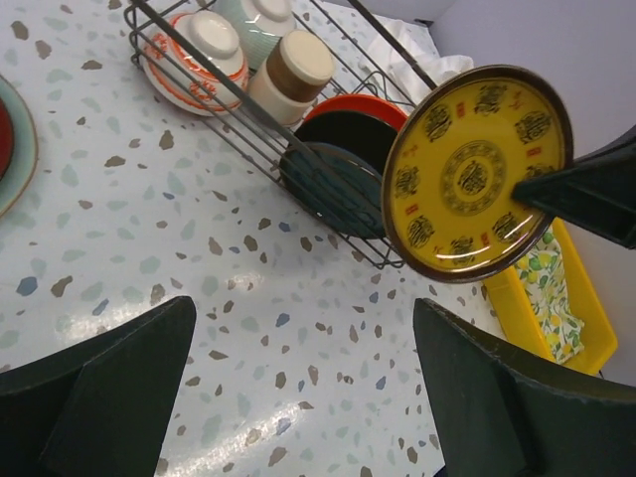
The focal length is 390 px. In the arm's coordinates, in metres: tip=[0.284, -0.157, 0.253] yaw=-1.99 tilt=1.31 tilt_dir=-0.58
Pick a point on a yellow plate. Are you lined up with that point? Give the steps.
Yellow plate: at (493, 129)
Where the gripper would land if lowered straight down: (164, 366)
Offset right in the picture ~ 0.142 m
Offset up in the picture ~ 0.141 m
Picture right, in the arm's axes = (cos(yaw), sin(yaw)) = (cos(-1.99), sin(-1.99)) = (-0.407, -0.913)
Picture up, in the arm's axes = (-sin(yaw), cos(yaw)) = (0.913, -0.407)
Move = offset right * picture right + offset up * picture up = 0.142 * (-0.407, -0.913) + 0.141 * (0.913, -0.407) = (0.071, -0.187) m
New position = tip + move = (0.284, -0.157) + (0.071, -0.187) = (0.355, -0.344) m
Length of the move = sqrt(0.071**2 + (-0.187)**2) = 0.200 m
Lined up (within 0.02 m)? 0.200 >= 0.02, so no
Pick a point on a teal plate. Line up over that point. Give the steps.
Teal plate: at (18, 174)
Where the gripper would land if lowered straight down: (164, 366)
Offset right in the picture ~ -0.137 m
Offset up in the picture ~ 0.131 m
Picture right, in the arm's axes = (cos(yaw), sin(yaw)) = (cos(-1.99), sin(-1.99)) = (-0.407, -0.913)
Picture up, in the arm's axes = (-sin(yaw), cos(yaw)) = (0.913, -0.407)
Move = offset right * picture right + offset up * picture up = -0.137 * (-0.407, -0.913) + 0.131 * (0.913, -0.407) = (0.175, 0.072) m
New position = tip + move = (0.284, -0.157) + (0.175, 0.072) = (0.459, -0.085) m
Length of the move = sqrt(0.175**2 + 0.072**2) = 0.189 m
Already lined up (within 0.02 m)? 0.189 >= 0.02, so no
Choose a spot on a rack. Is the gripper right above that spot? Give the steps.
Rack: at (259, 143)
Where the gripper would land if lowered straight down: (164, 366)
Offset right in the picture ~ 0.068 m
Offset up in the picture ~ 0.263 m
Picture right, in the arm's axes = (cos(yaw), sin(yaw)) = (cos(-1.99), sin(-1.99)) = (-0.407, -0.913)
Picture up, in the arm's axes = (-sin(yaw), cos(yaw)) = (0.913, -0.407)
Move = offset right * picture right + offset up * picture up = 0.068 * (-0.407, -0.913) + 0.263 * (0.913, -0.407) = (0.212, -0.169) m
New position = tip + move = (0.284, -0.157) + (0.212, -0.169) = (0.496, -0.326) m
Length of the move = sqrt(0.212**2 + (-0.169)**2) = 0.271 m
Lined up (within 0.02 m)? 0.271 >= 0.02, so no
